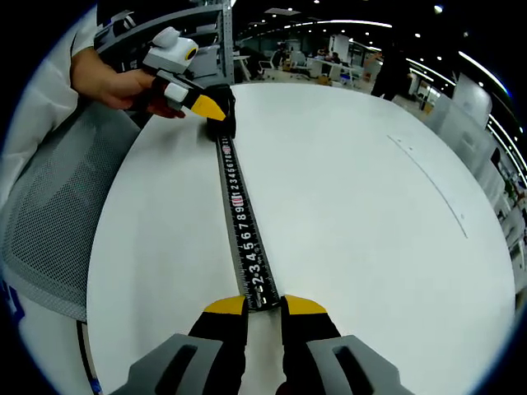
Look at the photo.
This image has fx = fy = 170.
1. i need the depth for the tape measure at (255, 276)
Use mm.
121 millimeters
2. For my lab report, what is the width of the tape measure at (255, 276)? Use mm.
26 millimeters
